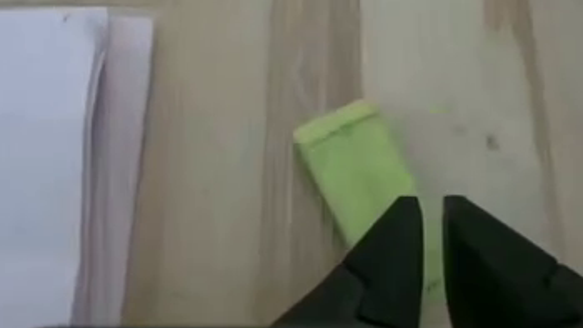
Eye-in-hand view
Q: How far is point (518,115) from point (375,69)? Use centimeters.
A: 4.0
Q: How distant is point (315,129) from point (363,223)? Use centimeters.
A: 2.6
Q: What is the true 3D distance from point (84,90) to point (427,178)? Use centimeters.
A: 8.6
